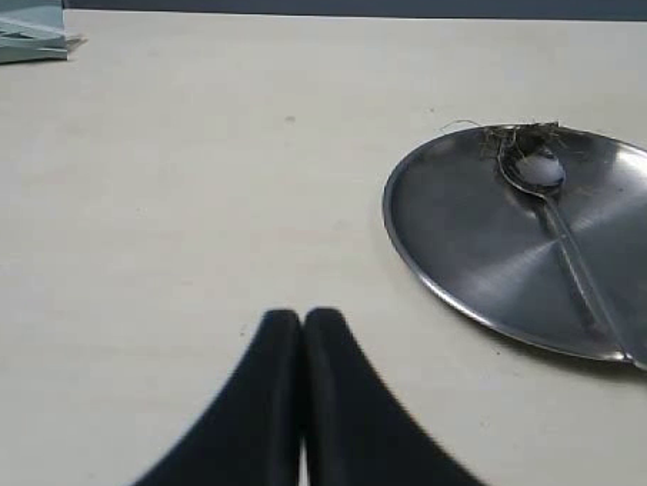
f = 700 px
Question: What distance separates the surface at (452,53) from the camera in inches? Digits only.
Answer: 23.8

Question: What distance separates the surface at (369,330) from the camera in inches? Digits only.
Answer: 13.9

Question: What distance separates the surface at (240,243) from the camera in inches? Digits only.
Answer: 15.7

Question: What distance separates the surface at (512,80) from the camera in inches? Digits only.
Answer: 22.3

